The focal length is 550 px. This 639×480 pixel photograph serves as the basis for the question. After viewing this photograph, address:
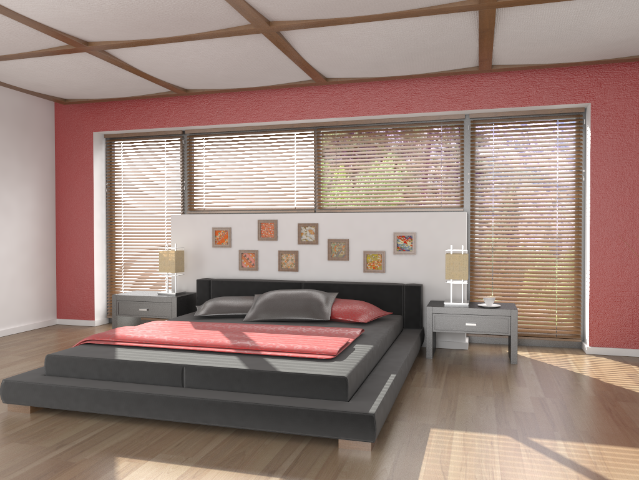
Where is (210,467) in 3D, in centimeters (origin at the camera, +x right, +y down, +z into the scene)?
(-48, 100, 244)

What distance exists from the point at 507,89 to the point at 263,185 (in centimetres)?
247

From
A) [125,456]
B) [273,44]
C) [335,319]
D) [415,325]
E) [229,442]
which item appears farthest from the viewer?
[415,325]

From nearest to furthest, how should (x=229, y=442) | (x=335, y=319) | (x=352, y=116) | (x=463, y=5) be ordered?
(x=229, y=442) < (x=463, y=5) < (x=335, y=319) < (x=352, y=116)

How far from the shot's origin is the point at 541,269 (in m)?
4.90

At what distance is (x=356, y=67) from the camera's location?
14.5ft

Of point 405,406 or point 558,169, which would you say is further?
point 558,169

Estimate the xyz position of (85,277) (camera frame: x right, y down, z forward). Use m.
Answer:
(-2.55, 0.41, 6.04)

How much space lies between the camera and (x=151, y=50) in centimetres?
407

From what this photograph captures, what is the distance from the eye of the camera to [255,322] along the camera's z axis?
4.39 meters

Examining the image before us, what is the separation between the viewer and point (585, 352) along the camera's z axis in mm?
4685

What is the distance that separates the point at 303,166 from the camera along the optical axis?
5.50 meters

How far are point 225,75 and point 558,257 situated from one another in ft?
10.7

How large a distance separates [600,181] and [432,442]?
2987 mm

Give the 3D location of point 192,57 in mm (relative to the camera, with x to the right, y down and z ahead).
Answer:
(-952, -1369, 4150)

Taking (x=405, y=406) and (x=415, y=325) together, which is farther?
(x=415, y=325)

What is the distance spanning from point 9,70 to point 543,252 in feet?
15.7

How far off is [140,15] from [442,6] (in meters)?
1.80

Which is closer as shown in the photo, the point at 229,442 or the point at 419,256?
the point at 229,442

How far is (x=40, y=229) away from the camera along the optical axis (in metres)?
5.93

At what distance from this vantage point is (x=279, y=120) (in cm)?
538

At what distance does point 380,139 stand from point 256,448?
346cm

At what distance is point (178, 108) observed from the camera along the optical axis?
5.69m
